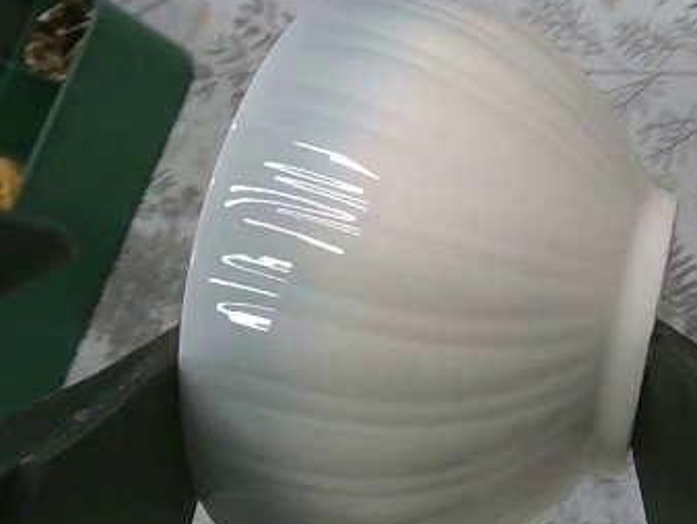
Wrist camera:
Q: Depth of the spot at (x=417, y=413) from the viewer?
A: I'd estimate 4.5 in.
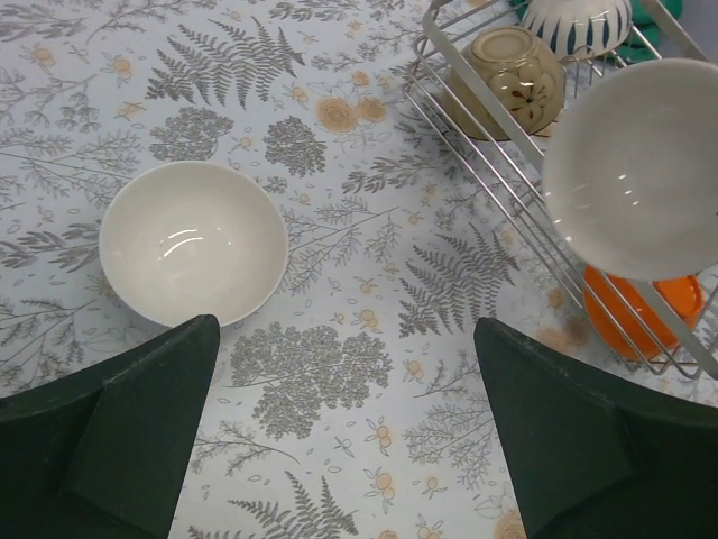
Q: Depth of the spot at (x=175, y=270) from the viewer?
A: I'd estimate 13.2 in.
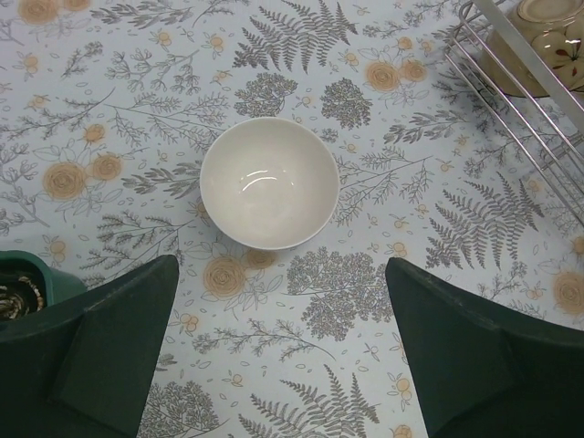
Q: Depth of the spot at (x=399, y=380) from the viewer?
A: I'd estimate 13.3 in.
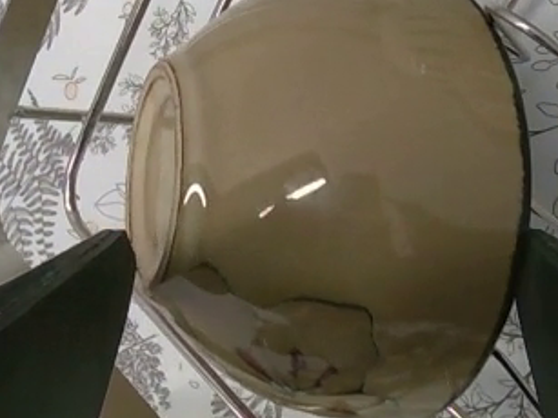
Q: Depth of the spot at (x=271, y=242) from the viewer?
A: I'd estimate 5.2 in.
